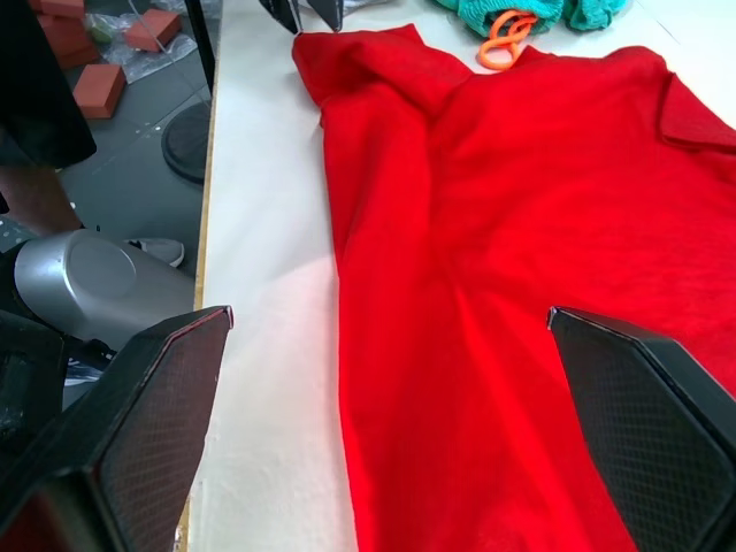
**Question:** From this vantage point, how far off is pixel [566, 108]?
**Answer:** around 0.273 m

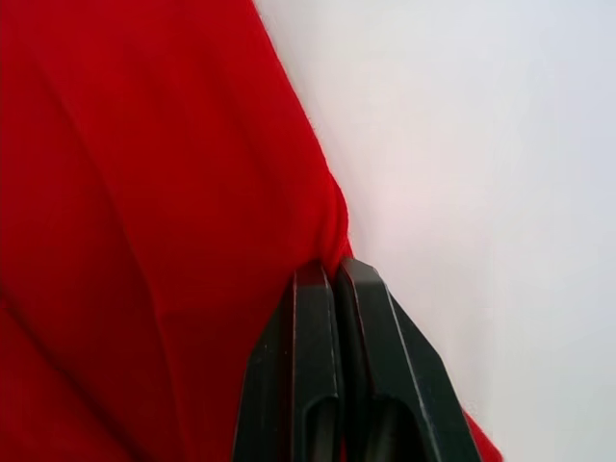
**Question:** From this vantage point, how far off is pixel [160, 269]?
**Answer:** around 0.093 m

